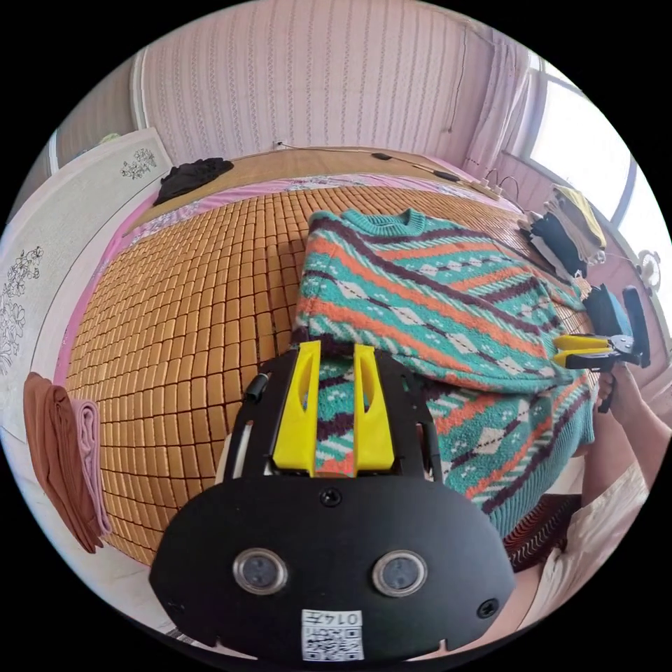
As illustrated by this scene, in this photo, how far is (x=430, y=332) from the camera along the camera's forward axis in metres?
0.253

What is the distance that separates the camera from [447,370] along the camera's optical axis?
0.718 ft

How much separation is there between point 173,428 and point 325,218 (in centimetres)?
40.4

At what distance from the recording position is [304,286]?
0.836ft

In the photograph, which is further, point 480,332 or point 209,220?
point 209,220

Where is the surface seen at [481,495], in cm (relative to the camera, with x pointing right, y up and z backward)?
(16.4, -17.8, -15.0)

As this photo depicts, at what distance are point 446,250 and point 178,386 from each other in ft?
1.823

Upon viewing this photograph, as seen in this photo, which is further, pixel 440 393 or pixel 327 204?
pixel 327 204

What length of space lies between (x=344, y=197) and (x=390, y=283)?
432 mm

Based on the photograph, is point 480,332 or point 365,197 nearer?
point 480,332

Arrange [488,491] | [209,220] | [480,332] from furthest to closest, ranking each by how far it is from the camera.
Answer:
[209,220] > [480,332] > [488,491]

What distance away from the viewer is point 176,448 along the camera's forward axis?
0.179m

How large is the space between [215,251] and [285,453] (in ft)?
1.521

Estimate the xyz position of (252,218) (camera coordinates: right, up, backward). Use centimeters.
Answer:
(-23.1, 32.5, -43.2)

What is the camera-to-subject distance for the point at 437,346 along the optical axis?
0.241m

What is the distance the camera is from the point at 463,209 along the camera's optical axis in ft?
1.889

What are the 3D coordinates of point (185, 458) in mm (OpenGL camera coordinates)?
(-192, -146, -175)

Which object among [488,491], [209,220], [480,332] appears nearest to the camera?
[488,491]

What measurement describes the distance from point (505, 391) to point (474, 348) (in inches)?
2.98

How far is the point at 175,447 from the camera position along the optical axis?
0.179 metres

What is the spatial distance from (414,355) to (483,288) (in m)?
0.247

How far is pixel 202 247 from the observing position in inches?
14.82

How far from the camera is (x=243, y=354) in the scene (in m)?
0.249
